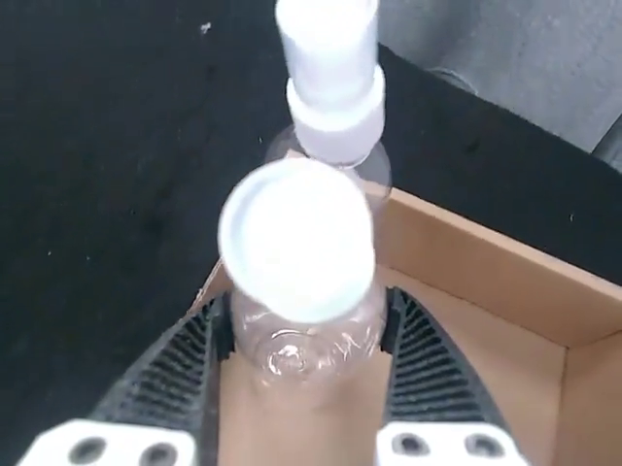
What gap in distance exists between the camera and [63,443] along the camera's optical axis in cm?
7.4

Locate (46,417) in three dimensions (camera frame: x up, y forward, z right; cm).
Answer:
(-7.6, 17.6, -10.4)

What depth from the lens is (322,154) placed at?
0.115 metres

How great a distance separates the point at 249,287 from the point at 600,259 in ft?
0.683

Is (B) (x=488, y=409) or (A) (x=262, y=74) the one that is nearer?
(B) (x=488, y=409)

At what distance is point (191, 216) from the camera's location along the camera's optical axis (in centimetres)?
21.6

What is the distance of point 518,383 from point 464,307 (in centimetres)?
3.9

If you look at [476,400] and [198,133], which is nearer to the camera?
[476,400]

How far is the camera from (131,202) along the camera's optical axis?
21.7cm

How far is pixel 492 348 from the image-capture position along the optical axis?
0.202 meters

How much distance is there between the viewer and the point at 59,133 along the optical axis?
0.230 meters

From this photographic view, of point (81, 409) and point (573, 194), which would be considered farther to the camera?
point (573, 194)

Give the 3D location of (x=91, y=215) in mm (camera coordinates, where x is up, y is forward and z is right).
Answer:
(6, 213, -103)

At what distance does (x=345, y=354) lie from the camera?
11.0 centimetres

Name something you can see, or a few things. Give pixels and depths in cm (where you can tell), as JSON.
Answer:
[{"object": "box", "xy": [466, 263], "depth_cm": 18.6}, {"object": "clear bottle", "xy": [296, 282]}]

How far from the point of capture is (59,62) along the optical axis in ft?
0.813

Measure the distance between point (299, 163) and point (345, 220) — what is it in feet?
0.051

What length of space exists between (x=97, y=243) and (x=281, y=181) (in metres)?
0.148
